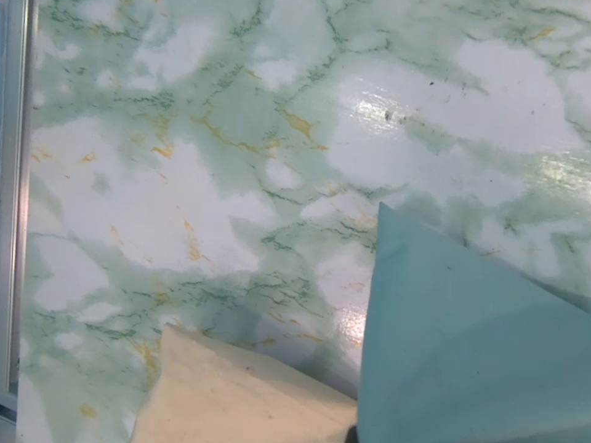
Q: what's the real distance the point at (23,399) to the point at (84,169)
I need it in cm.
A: 13.0 centimeters.
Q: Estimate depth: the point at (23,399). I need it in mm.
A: 248 millimeters.
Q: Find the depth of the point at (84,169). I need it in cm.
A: 20.2 centimeters.
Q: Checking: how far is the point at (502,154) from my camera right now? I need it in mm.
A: 137 millimeters.
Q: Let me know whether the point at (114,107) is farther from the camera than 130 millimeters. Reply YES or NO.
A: YES.
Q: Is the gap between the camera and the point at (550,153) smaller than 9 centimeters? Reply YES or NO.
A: NO.
